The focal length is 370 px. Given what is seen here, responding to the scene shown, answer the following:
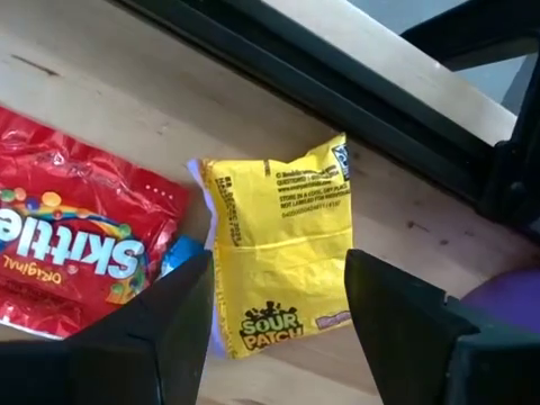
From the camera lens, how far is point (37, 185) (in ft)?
0.391

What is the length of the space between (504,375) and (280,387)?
0.129m

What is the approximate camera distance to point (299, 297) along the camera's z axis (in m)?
0.132

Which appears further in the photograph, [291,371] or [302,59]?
[291,371]

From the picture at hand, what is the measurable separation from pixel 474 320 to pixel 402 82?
10.1 cm

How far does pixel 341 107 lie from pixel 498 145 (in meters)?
0.063

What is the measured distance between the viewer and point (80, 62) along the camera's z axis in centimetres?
12.3

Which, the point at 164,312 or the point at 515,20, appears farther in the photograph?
the point at 515,20

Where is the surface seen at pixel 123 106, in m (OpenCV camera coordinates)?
(-0.053, -0.035, 0.129)

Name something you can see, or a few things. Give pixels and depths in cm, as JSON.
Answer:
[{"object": "yellow Sour Patch pack", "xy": [279, 243], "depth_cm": 12.7}]

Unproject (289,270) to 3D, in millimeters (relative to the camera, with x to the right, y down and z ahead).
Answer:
(7, 24, 129)

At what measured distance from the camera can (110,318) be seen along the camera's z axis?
63mm

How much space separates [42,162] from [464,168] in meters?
0.156

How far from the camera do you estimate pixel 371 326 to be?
89mm

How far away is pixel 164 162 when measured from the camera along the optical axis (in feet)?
0.442

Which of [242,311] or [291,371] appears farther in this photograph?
[291,371]

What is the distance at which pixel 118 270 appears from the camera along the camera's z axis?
5.03 inches

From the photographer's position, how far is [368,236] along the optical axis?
0.159m
